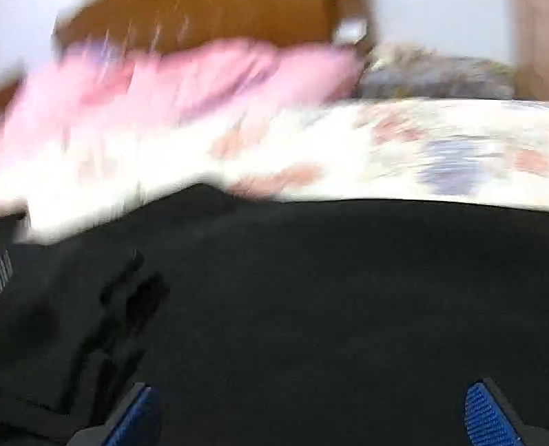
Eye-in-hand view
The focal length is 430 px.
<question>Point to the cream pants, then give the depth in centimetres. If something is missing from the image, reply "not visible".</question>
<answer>not visible</answer>
